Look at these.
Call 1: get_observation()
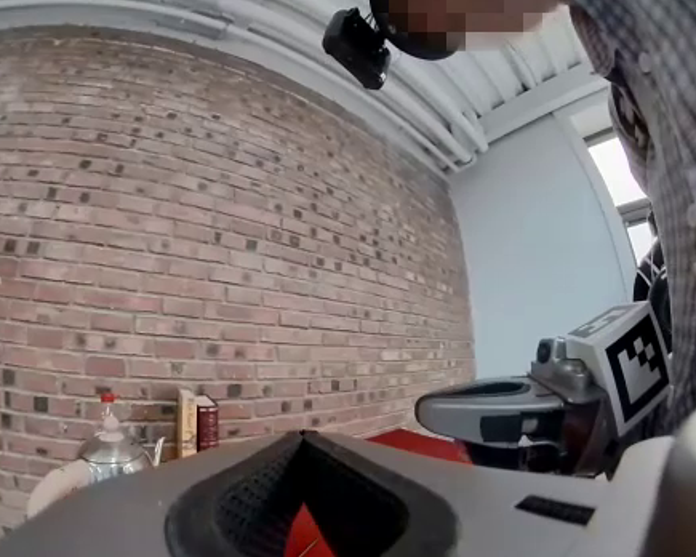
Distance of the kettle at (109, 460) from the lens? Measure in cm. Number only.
15.7
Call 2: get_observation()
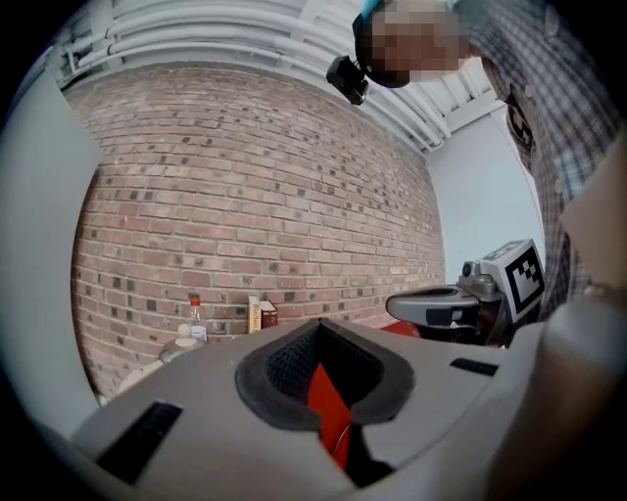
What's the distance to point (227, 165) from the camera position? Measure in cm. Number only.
52.6
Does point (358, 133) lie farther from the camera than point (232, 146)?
Yep
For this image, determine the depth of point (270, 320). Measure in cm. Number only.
38.4
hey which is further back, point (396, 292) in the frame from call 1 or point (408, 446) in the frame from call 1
point (396, 292) in the frame from call 1
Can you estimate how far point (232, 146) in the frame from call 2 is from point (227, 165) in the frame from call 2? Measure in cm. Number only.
11.3
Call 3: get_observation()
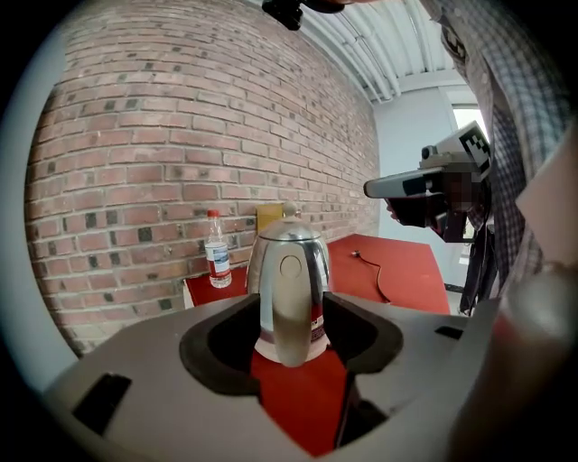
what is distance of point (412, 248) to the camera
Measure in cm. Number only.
66.0
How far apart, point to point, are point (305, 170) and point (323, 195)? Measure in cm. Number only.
19.7
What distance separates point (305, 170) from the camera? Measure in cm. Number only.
66.5
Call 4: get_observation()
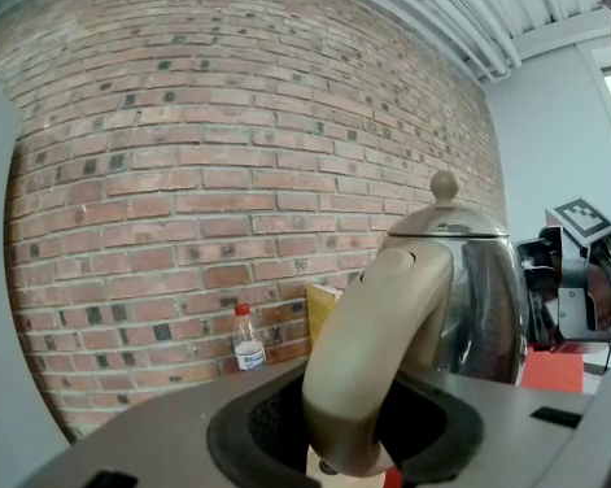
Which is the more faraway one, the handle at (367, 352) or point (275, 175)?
point (275, 175)
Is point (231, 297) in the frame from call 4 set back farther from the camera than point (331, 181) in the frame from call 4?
Nope
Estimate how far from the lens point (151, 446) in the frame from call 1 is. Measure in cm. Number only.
39.6
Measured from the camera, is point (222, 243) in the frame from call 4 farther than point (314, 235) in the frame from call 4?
Nope
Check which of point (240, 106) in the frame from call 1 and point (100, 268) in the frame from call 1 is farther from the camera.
point (240, 106) in the frame from call 1
